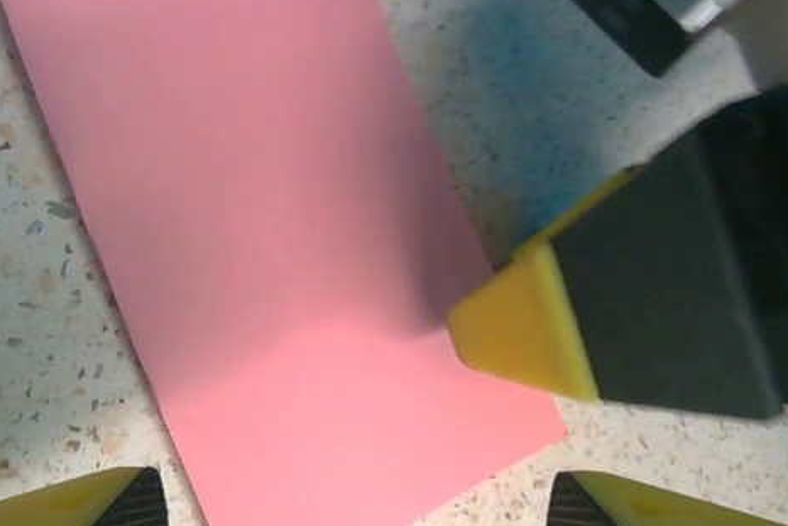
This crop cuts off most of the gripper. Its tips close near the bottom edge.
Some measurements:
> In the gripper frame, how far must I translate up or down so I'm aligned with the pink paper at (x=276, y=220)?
A correction of 0.8 cm up.
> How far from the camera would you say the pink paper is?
The pink paper sits about 16.3 cm away.
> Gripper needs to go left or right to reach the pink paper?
My answer: left.
